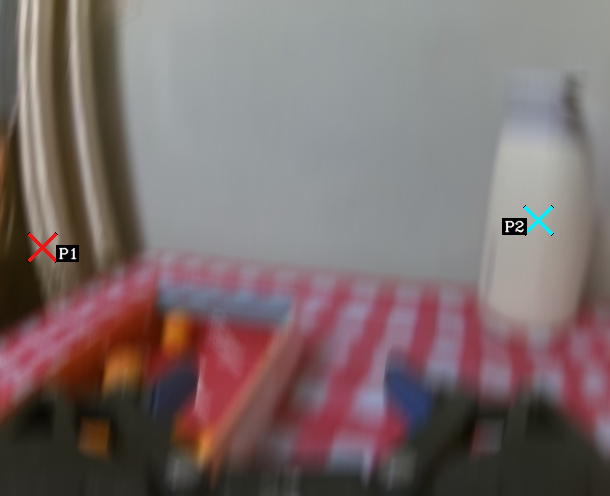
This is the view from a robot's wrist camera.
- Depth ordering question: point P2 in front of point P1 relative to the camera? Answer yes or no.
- yes
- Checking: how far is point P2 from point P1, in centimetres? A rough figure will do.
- Roughly 81cm.
